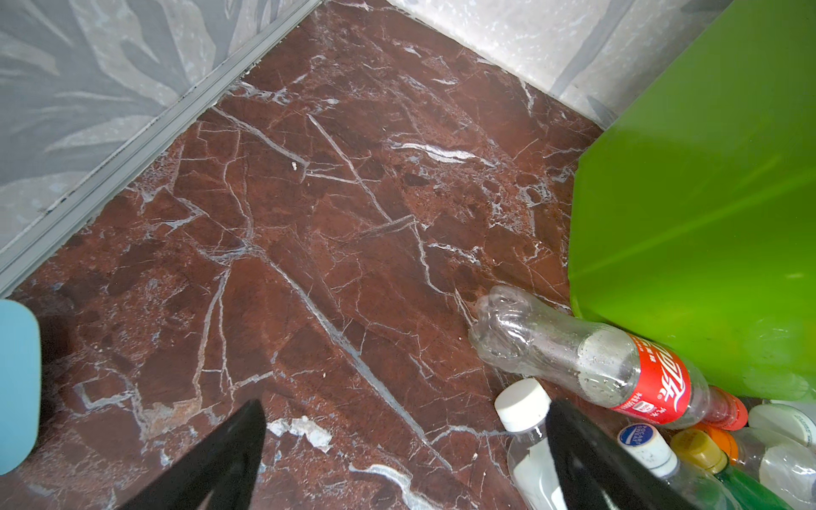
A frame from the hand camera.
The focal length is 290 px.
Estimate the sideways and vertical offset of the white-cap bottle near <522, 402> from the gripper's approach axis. right by 0.087 metres, down by 0.097 metres
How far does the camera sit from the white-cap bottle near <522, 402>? around 0.209 metres
